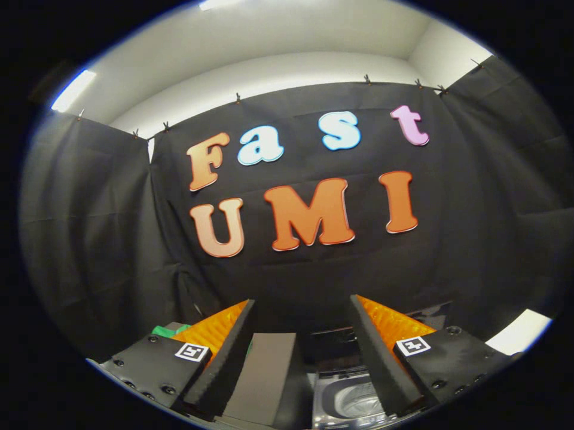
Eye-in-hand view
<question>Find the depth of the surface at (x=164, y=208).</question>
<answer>110.4 cm</answer>
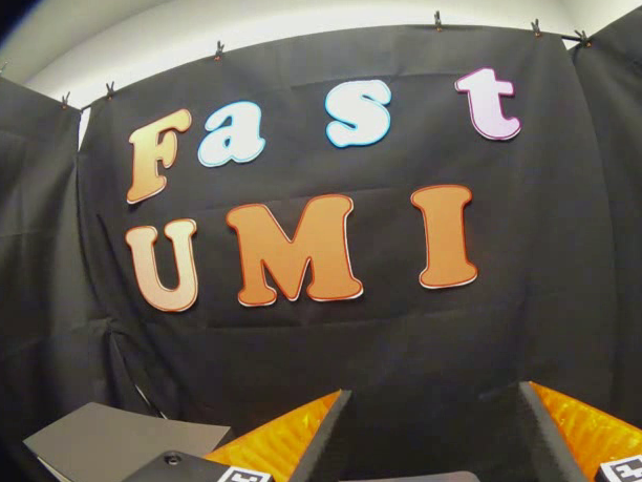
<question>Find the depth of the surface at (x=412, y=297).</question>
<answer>87.8 cm</answer>
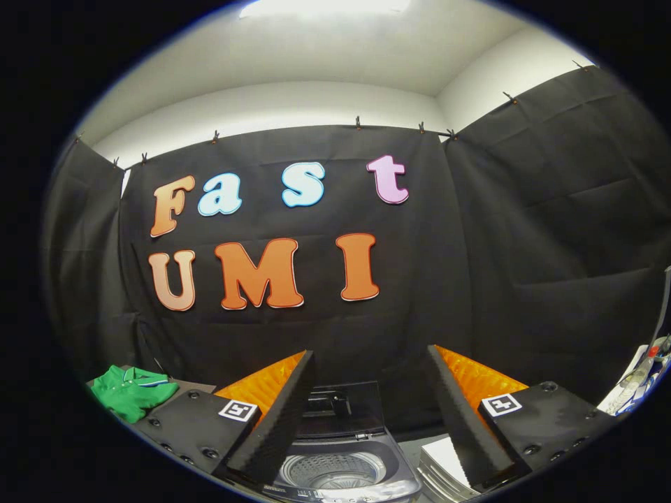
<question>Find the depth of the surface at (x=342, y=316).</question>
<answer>92.5 cm</answer>
